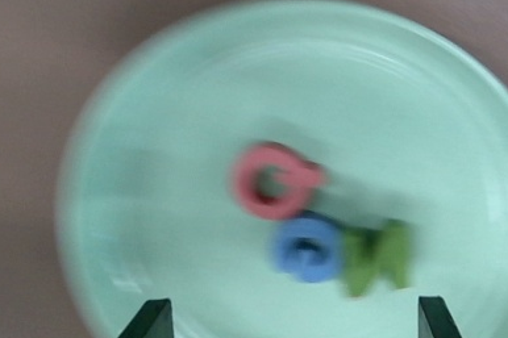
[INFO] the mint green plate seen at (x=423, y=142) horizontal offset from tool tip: Right 5.0 centimeters.
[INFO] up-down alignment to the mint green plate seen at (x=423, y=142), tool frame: Up 4.8 centimeters.
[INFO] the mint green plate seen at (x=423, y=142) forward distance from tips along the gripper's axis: 5.0 centimeters.
